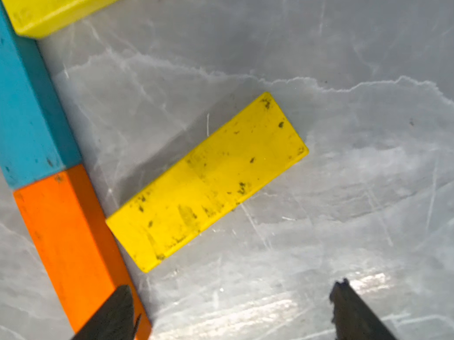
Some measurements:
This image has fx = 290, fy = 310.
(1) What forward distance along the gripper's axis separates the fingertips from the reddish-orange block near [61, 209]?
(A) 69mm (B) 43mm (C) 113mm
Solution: (B) 43mm
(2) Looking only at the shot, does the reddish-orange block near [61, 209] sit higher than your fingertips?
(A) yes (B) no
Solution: (A) yes
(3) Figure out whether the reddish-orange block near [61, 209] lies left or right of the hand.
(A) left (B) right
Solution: (A) left
